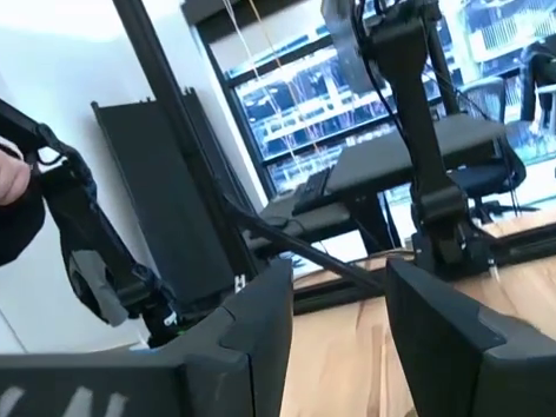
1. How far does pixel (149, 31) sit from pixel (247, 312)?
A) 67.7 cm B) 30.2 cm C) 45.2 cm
A
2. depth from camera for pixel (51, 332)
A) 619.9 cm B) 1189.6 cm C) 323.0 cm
C
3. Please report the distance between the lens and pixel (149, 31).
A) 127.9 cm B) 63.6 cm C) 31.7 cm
B
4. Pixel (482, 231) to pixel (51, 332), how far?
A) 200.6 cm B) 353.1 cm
B
